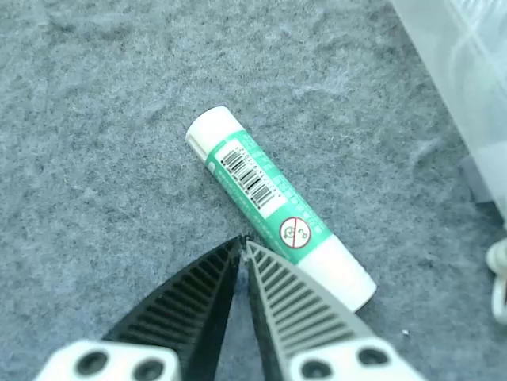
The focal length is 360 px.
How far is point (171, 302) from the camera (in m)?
0.094
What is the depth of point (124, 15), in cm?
15.5
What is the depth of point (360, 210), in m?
0.129
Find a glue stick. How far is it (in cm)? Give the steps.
Location: (277, 208)
Edges: (197, 118), (360, 308)
Size in the image = sqrt((360 - 197)**2 + (308 - 118)**2) = 250 px
Real size ~ 8.4 cm
Distance = focal length * real size / size in the image = 360 * 8.4 / 250 = 12.1 cm
